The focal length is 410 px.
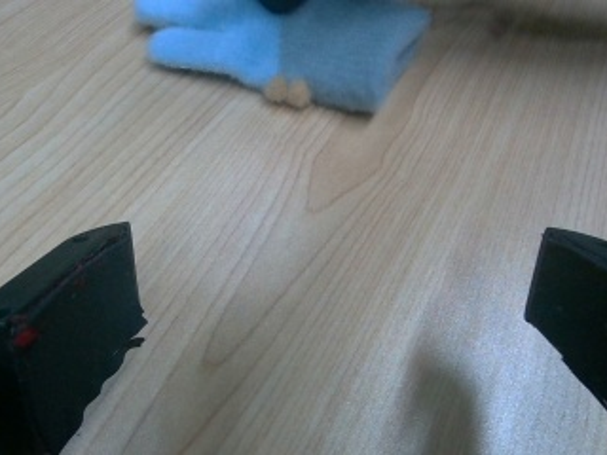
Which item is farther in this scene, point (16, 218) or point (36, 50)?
point (36, 50)

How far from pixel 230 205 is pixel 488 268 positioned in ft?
0.280

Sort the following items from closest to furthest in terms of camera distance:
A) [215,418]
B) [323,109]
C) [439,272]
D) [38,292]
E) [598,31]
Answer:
[38,292] < [215,418] < [439,272] < [323,109] < [598,31]

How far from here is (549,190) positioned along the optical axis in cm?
14.8

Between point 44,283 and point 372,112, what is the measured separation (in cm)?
13.6

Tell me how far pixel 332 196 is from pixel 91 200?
0.082 m

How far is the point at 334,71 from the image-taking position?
0.515 ft

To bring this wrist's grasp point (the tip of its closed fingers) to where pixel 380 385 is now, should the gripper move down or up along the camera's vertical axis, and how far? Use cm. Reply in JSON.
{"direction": "down", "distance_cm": 3.4}

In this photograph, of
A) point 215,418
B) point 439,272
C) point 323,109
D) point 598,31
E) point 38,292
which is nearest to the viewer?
point 38,292

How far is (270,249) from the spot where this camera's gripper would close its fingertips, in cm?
2.4

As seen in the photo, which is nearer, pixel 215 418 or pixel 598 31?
pixel 215 418

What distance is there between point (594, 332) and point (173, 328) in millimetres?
97

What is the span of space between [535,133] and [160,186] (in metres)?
0.145

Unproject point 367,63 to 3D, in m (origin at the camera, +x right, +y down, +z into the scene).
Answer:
(0.024, -0.061, 0.154)

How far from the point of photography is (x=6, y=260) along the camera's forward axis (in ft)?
0.406

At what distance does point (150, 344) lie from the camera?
11.2 centimetres

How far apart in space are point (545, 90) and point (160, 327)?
0.597 ft

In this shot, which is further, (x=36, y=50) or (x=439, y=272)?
(x=36, y=50)

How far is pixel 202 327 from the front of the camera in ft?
0.377

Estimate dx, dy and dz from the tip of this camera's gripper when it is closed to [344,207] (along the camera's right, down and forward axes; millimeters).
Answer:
(7, -14, 27)

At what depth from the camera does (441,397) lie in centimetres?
10.7

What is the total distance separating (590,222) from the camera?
0.462 ft

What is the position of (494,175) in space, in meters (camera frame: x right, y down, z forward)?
(0.069, -0.019, 0.151)

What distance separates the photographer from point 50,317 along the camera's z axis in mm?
62

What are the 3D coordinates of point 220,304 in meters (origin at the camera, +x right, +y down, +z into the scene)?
(-0.024, 0.022, 0.119)

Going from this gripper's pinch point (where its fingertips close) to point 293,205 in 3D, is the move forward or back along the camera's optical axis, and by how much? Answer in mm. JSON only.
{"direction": "forward", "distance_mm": 26}

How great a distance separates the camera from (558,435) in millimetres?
103
